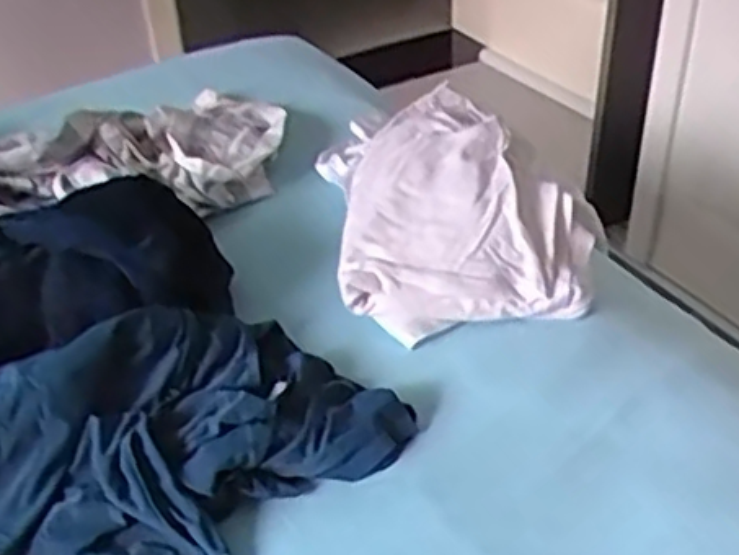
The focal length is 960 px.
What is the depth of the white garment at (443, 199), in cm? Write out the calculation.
Opposite edges: (341, 237), (605, 237)
True size ~ 20.0 cm
Apparent size = 605 - 341 = 264 px
Depth = focal length * true size / apparent size = 960 * 20.0 / 264 = 72.7 cm
